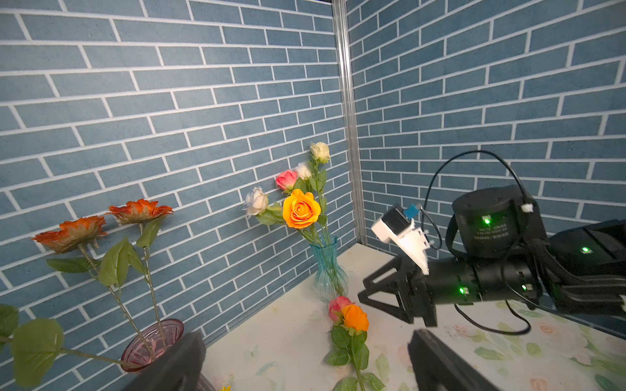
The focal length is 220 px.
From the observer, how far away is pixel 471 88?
1.833 ft

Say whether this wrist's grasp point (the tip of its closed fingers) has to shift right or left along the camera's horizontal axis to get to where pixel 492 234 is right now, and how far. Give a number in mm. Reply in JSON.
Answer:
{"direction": "right", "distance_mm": 198}

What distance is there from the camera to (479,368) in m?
0.45

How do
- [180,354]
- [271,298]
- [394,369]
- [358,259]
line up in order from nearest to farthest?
1. [180,354]
2. [394,369]
3. [271,298]
4. [358,259]

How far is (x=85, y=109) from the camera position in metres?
0.41

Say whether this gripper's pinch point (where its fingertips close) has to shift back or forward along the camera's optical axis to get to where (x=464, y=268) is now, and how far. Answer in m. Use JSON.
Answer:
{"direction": "forward", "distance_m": 0.174}

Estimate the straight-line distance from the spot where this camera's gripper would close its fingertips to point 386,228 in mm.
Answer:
226

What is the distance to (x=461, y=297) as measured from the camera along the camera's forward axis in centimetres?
26.6

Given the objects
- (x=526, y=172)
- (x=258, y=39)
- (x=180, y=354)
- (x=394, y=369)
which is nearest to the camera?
(x=180, y=354)

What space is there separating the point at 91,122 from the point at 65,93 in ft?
0.17

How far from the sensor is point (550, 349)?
45.9 cm

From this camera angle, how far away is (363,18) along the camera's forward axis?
2.378 ft

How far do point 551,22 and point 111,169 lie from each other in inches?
36.43

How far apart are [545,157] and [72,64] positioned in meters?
0.97

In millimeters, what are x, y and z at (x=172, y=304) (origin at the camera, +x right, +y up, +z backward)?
(-344, -228, -564)

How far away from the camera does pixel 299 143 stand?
2.491 ft

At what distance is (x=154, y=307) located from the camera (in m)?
0.50

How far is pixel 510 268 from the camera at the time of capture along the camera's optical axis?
24.3cm

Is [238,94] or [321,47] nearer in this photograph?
[238,94]

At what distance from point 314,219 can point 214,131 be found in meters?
0.35

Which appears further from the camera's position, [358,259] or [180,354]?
[358,259]

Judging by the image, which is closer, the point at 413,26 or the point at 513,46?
the point at 513,46

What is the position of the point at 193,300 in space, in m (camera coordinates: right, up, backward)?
(-0.305, -0.231, -0.598)

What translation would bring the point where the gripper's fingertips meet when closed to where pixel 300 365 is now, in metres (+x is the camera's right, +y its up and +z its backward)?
(-0.013, -0.296, -0.427)

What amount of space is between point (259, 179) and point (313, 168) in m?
0.19

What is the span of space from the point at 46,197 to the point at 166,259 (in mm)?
235

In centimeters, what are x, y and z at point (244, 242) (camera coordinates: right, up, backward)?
(-18.9, -9.6, -67.5)
